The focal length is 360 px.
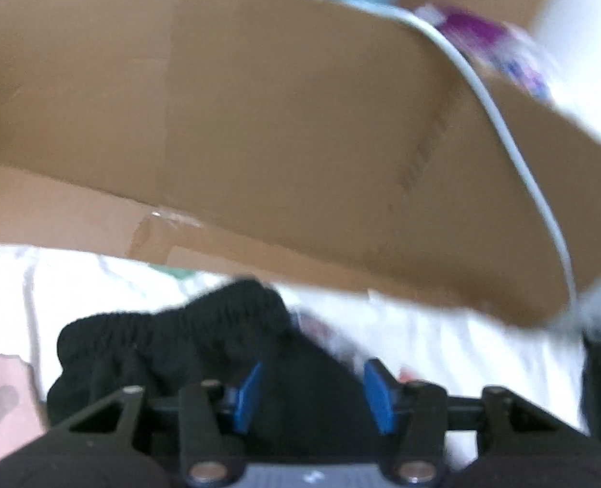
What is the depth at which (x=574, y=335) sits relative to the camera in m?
0.318

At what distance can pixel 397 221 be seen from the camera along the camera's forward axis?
0.331 meters

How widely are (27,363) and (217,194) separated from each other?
0.791 feet

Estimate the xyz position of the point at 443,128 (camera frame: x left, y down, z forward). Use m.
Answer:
(-0.116, -0.098, 0.267)

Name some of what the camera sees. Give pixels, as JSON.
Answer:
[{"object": "gathered elastic waistband", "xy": [172, 344]}]

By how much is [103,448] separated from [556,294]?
0.430m

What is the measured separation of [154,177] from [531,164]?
1.164 ft

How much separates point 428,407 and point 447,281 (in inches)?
11.77

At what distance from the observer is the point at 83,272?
0.256 metres

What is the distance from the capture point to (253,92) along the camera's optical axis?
0.950 feet

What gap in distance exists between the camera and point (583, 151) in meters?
0.211

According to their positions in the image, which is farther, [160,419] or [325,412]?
[325,412]

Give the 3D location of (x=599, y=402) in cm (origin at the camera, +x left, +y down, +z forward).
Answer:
(-29.7, 14.9, 23.2)

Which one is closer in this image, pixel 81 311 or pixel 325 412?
pixel 325 412

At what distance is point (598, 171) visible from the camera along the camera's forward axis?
217 mm

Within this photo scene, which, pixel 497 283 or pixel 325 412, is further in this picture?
pixel 497 283

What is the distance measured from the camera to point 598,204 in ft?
0.781

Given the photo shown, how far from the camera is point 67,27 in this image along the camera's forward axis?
249mm
